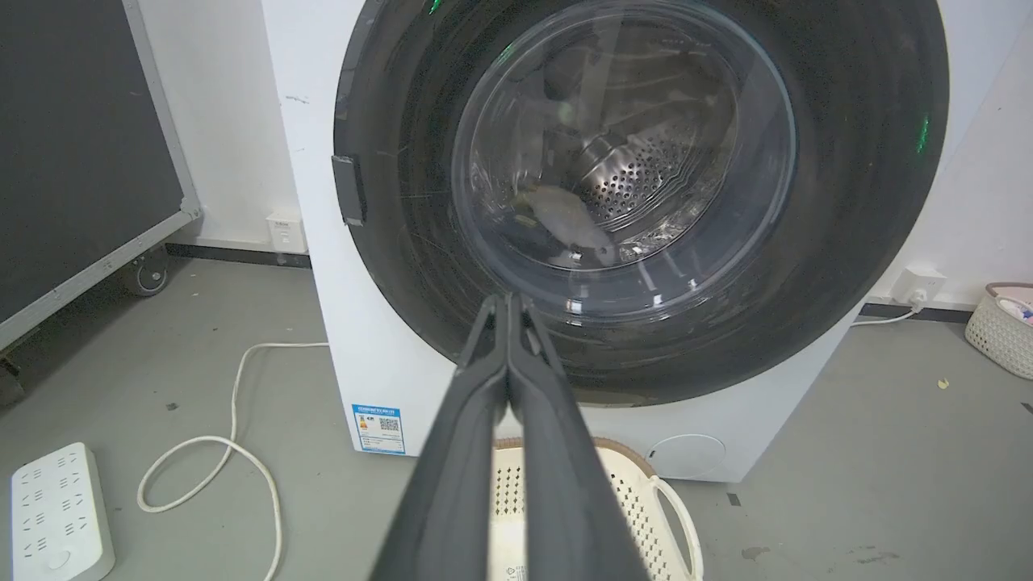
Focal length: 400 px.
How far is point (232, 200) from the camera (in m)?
1.024
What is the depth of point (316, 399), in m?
0.734
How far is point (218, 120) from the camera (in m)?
0.912
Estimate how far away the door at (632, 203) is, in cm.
33.6
